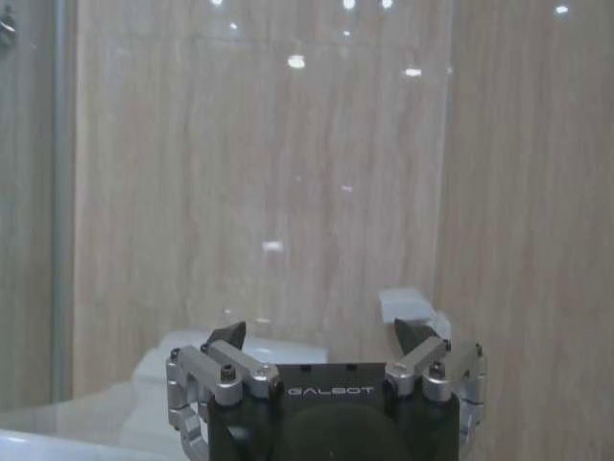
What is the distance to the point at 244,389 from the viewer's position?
0.445 feet

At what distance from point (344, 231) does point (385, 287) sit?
15.7cm

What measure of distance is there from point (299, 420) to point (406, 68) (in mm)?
832

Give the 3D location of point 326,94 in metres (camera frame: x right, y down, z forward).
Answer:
(0.042, -0.281, 0.837)

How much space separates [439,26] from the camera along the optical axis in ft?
2.649

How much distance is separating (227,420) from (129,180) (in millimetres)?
945

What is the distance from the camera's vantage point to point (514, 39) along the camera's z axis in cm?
51.5

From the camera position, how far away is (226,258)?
2.916 ft

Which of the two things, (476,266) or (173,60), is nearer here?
(476,266)

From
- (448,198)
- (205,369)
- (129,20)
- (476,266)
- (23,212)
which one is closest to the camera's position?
(205,369)

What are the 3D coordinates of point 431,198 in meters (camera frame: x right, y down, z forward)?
(0.317, -0.073, 0.826)

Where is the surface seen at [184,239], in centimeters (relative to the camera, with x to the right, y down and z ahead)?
(-36.3, 1.0, 89.8)

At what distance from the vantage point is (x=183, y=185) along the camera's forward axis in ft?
2.917

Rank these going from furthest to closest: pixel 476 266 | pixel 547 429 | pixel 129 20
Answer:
pixel 129 20, pixel 476 266, pixel 547 429

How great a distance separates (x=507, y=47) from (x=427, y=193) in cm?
33.4

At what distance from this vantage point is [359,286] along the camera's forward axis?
856mm

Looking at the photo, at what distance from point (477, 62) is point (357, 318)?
535 millimetres

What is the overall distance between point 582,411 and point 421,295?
0.427 metres

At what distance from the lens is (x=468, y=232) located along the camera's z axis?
2.089ft

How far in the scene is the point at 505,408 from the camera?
466mm

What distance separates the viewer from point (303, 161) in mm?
851

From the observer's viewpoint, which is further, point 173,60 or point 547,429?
point 173,60
